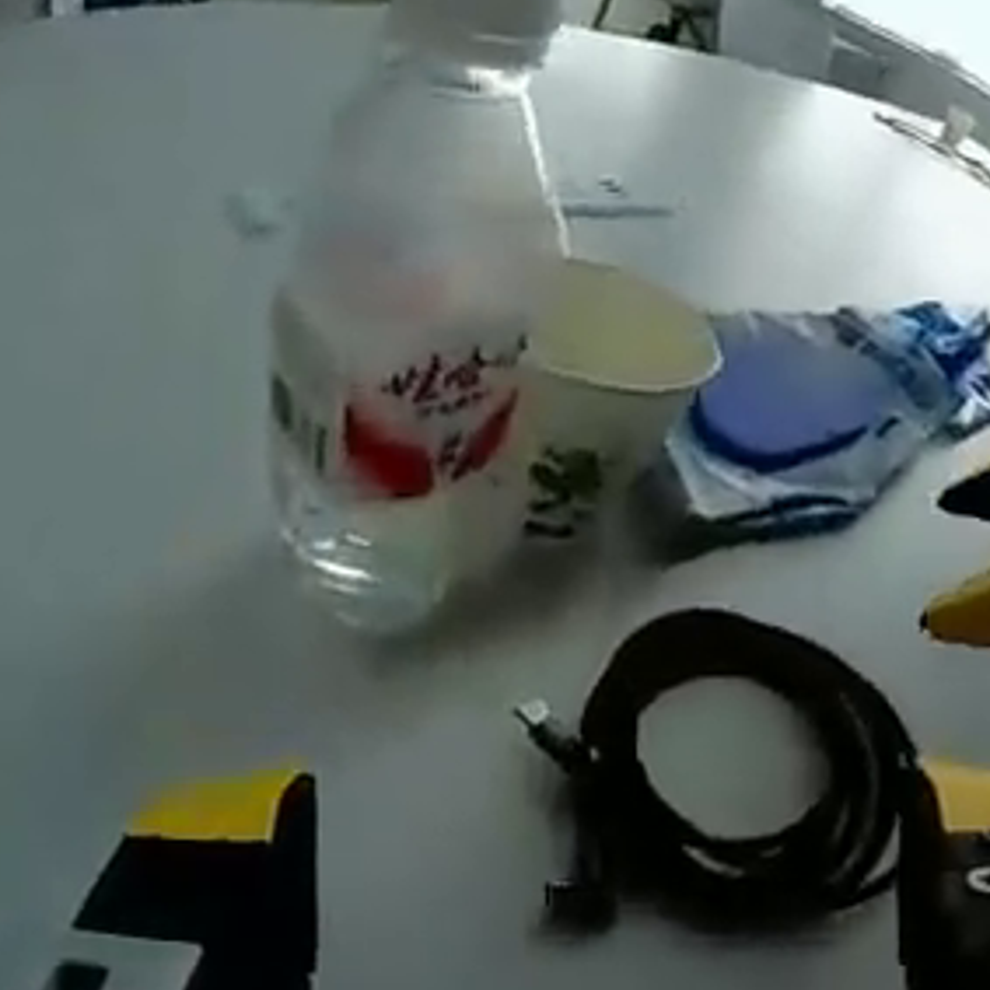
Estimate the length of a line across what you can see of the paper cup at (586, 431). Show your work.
Physical span ~ 8.9 cm
Edge pixels: (538, 536), (654, 286)
Span in the image = sqrt((654 - 538)**2 + (536 - 286)**2) = 276 px
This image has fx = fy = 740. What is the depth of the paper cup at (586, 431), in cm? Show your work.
Distance = focal length * physical span / span in the image = 740 * 8.9 / 276 = 23.9 cm
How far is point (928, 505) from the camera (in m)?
0.34
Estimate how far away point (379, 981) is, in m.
0.13
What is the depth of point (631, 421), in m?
0.20
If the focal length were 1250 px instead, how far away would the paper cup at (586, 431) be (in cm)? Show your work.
Distance = focal length * physical span / span in the image = 1250 * 8.9 / 276 = 40.3 cm
